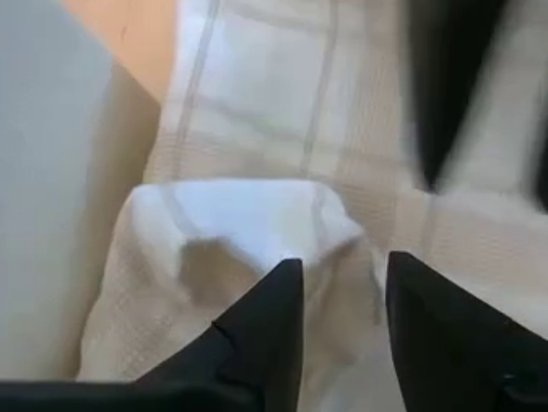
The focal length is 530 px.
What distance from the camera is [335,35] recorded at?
0.656 feet

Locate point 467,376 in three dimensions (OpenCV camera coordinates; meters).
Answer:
(0.025, 0.022, 0.068)

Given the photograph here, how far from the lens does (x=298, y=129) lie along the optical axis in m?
0.193

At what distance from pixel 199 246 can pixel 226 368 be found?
74 mm

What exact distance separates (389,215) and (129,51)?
0.431ft

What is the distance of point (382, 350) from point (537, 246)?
0.188 feet

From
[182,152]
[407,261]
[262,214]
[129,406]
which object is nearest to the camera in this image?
[129,406]

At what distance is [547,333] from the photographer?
0.493 ft

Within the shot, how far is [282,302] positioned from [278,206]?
0.238 ft

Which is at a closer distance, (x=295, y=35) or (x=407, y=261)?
(x=407, y=261)

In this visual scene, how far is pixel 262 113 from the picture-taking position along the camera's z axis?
0.199 meters

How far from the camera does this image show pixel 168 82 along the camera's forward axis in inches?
7.89

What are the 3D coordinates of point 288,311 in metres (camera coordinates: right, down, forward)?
(0.002, 0.016, 0.080)

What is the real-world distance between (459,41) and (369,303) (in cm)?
8.7

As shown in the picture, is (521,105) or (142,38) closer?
(521,105)

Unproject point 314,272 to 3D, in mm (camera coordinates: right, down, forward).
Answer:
(11, 17, 139)

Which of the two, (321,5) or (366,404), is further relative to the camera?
(321,5)

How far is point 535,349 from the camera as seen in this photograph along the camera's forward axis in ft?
0.219

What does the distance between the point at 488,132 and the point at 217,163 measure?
0.309ft

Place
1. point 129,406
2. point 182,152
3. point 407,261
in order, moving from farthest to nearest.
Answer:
point 182,152 > point 407,261 > point 129,406

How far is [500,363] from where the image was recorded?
63mm

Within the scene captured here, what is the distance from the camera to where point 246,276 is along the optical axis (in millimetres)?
135

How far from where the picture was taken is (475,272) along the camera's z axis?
161mm
